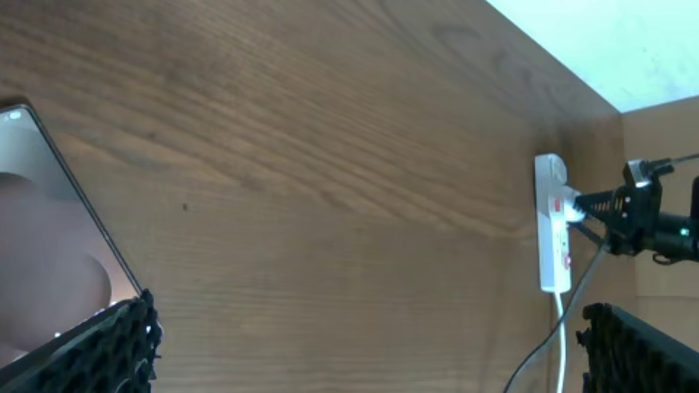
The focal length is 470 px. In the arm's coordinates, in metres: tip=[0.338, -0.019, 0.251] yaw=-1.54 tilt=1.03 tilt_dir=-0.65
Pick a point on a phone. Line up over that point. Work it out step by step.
Phone: at (23, 270)
Spot straight below the gripper: (56, 304)
Error right in the image ~ -0.018 m
Error up in the image ~ 0.018 m
Image right, in the arm's axes = (cos(yaw), sin(yaw)) = (cos(-1.54), sin(-1.54)) = (0.031, -1.000)
Image up, in the arm's axes = (-sin(yaw), cos(yaw)) = (1.000, 0.031)
Move = error right * image right + error up * image up = -0.018 * (0.031, -1.000) + 0.018 * (1.000, 0.031) = (0.017, 0.019) m
Goal = tip + move = (0.338, -0.019) + (0.017, 0.019) = (0.355, 0.000) m
Distance to move = sqrt(0.017**2 + 0.019**2) = 0.025 m
Already lined up (within 0.02 m)? 0.025 >= 0.02, so no
